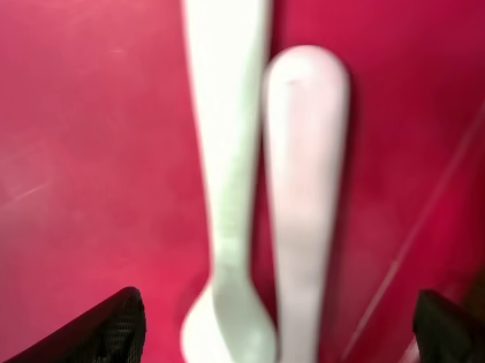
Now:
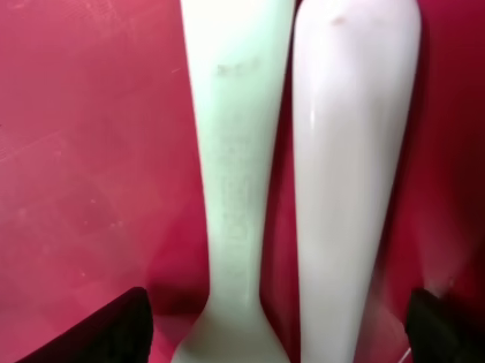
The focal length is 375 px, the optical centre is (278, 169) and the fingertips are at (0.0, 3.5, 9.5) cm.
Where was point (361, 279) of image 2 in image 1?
[320, 261]
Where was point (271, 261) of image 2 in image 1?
[257, 245]
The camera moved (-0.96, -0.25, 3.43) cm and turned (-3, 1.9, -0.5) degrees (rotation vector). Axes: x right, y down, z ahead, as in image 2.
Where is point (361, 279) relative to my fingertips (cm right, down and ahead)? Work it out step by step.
Match in image 1: (320, 261)
Lens distortion: small
Without the rotation = (320, 261) rotated by (3, -1.9, 0.5) degrees = (306, 240)
Shift in x = 306 - 361 = -55 px
Pixels from centre = 306 - 278 = 28 px
Depth = (focal length * move right - pixels from centre * move ahead) / shift = (375 * (-0.96) - 28 * 3.43) / (-55) = (-360 - 96.04) / (-55) = -456.04 / (-55) = 8.3 cm
Right of the camera = (x - centre x) * depth / focal length = (361 - 278) * 8.3 / 375 = 1.8 cm
Down from the camera = (y - centre y) * depth / focal length = (279 - 169) * 8.3 / 375 = 2.4 cm
Offset = (right, down, depth) - fingertips = (1.8, 2.4, 8.3) - (0.0, 3.5, 9.5) = (1.8, -1.1, -1.2) cm
Between the fingers? maybe
